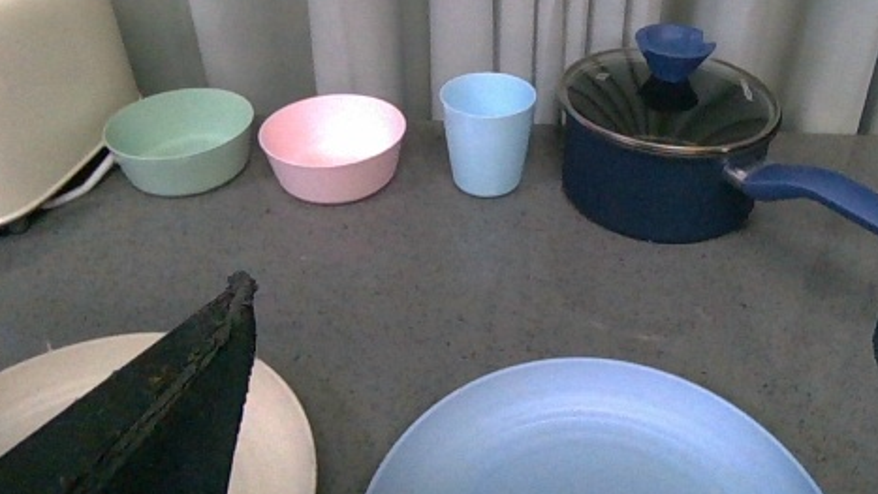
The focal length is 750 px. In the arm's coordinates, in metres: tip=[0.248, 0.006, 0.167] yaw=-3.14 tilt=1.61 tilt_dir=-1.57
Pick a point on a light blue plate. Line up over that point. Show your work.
Light blue plate: pixel (602, 481)
Where the gripper would land: below the picture
Offset right in the picture ~ 0.038 m
Offset up in the picture ~ 0.178 m
Picture right, in the arm's axes = (cos(yaw), sin(yaw)) = (cos(-3.14), sin(-3.14)) = (-1.000, -0.002)
Picture up, in the arm's axes = (-sin(yaw), cos(yaw)) = (0.002, -1.000)
Move = offset right * picture right + offset up * picture up = 0.038 * (-1.000, -0.002) + 0.178 * (0.002, -1.000) = (-0.038, -0.178) m
Goal = tip + move = (0.248, 0.006) + (-0.038, -0.178) = (0.210, -0.172) m
Length of the move = sqrt((-0.038)**2 + (-0.178)**2) = 0.182 m
Lined up before the move (within 0.02 m)? 0.182 >= 0.02, so no
